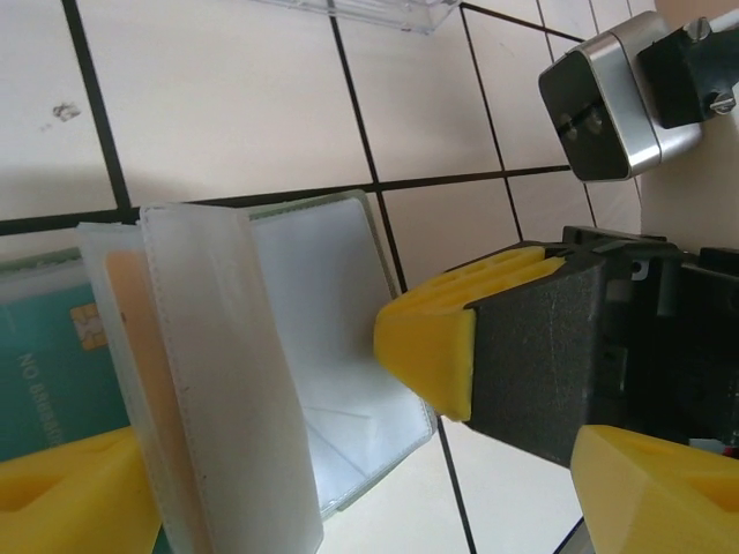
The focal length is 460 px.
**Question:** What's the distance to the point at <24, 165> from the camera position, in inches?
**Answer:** 5 inches.

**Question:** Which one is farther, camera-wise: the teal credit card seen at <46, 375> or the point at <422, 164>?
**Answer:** The point at <422, 164>.

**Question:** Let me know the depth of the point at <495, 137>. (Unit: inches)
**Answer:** 10 inches.

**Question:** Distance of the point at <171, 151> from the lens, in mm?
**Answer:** 141 millimetres.

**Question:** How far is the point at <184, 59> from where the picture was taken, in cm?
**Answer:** 15 centimetres.

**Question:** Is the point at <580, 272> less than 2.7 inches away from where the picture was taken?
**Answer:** No.

